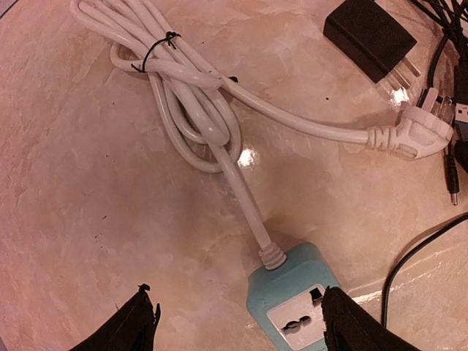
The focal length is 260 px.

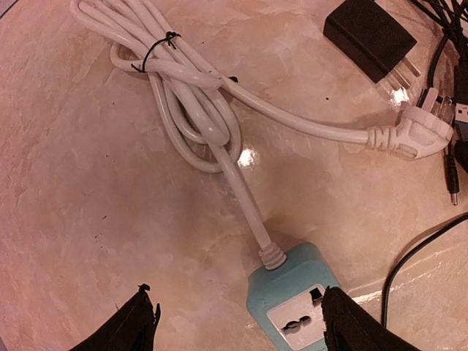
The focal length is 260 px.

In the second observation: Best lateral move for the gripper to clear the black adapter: left.
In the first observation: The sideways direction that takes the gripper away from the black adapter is left.
